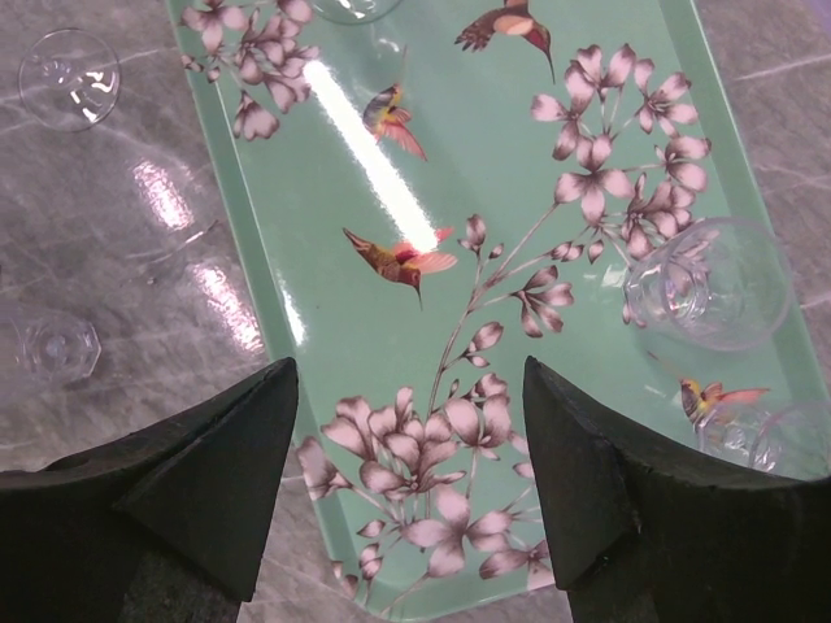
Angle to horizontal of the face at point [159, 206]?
0°.
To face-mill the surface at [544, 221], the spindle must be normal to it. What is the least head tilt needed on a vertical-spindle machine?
0°.
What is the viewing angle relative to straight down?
4°.
